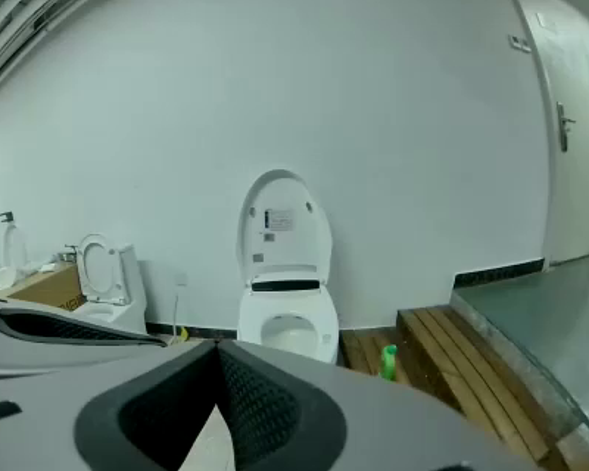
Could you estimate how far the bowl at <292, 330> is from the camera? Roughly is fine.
about 98 centimetres
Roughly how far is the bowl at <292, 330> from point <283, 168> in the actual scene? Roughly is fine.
about 75 centimetres
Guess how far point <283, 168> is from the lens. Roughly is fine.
about 105 centimetres
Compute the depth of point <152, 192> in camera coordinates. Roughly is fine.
about 105 centimetres
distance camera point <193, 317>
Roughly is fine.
about 124 centimetres
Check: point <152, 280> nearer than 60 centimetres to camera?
no
